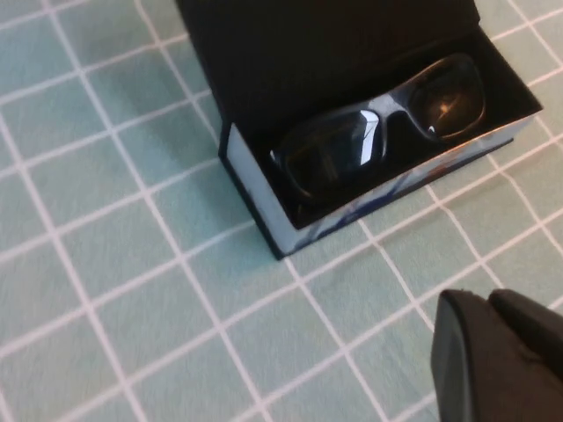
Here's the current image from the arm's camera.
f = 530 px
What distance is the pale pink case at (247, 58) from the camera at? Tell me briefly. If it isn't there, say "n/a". n/a
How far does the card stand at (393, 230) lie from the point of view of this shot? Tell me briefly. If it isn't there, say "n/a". n/a
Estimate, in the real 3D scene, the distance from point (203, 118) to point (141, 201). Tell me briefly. About 0.063 meters apart.
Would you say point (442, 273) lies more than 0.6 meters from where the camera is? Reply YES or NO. NO
